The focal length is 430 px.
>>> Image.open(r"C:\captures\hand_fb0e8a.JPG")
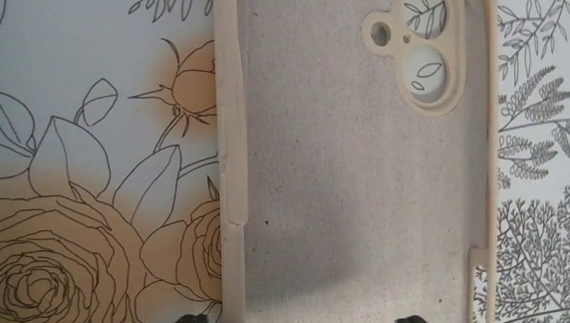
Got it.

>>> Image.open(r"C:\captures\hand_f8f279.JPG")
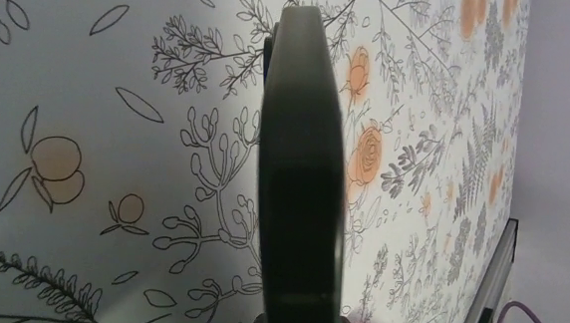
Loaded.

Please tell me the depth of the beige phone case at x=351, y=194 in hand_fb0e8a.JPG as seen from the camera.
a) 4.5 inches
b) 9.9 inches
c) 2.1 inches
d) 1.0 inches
a)
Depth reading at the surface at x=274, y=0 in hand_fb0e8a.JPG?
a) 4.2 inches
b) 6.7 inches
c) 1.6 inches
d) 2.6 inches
a)
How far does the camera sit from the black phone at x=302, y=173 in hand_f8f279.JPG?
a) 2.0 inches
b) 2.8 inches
a)
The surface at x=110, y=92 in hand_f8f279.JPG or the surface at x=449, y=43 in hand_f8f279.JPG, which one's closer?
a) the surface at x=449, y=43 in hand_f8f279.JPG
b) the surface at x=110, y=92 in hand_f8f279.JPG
b)
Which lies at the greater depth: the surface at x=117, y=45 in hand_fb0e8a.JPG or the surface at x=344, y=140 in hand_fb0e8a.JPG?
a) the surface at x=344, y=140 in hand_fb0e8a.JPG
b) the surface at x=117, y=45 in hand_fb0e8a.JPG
a)
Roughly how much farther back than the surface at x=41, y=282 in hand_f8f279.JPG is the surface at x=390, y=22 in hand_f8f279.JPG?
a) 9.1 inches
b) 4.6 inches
b)
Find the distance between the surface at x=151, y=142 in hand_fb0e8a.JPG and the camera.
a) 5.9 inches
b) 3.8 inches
b)
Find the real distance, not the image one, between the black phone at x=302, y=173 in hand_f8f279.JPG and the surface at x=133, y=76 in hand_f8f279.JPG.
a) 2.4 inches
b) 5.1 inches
a)
